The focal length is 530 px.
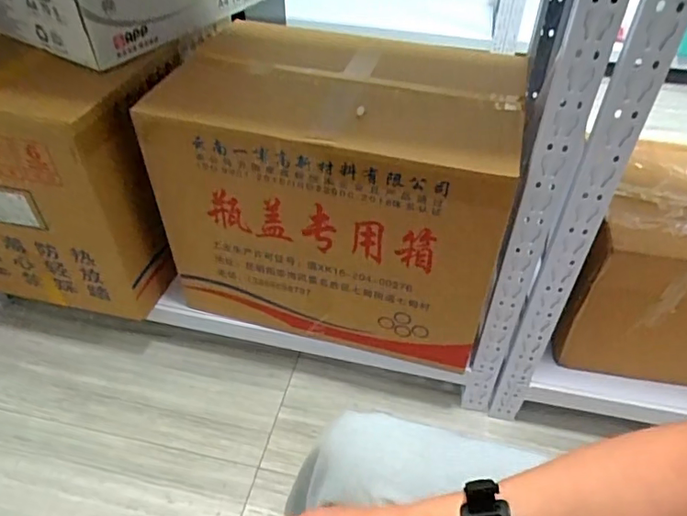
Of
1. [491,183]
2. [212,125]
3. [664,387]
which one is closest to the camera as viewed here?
[491,183]

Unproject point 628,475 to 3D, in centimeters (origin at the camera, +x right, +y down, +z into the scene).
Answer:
(19.7, 15.0, 36.6)

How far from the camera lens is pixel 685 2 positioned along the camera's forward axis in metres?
0.515

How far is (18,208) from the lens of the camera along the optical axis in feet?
3.267

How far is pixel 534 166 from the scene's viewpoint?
0.698m

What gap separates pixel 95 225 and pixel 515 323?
0.771 m

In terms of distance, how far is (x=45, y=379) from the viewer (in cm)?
122.5

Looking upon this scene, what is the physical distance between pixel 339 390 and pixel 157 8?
0.976m

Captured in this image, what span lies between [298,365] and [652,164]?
2.767ft

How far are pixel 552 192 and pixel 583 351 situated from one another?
1.387 ft

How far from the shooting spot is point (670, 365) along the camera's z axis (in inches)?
38.34

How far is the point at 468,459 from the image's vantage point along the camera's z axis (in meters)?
0.468

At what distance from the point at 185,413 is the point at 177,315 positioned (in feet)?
0.681

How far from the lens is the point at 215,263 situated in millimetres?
1047

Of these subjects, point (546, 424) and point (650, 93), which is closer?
point (650, 93)

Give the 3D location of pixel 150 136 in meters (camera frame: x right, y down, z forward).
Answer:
(-0.312, -0.197, 0.867)

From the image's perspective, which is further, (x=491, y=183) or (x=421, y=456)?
(x=491, y=183)

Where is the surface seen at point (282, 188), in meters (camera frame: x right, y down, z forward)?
(-0.098, -0.111, 0.856)

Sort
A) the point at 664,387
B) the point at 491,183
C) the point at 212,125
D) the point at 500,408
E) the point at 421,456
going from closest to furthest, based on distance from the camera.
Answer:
the point at 421,456
the point at 491,183
the point at 212,125
the point at 664,387
the point at 500,408

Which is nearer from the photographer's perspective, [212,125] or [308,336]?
[212,125]

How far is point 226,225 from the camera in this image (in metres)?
0.966

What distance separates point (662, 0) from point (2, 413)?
1.356m

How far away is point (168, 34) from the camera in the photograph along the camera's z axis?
3.742 feet
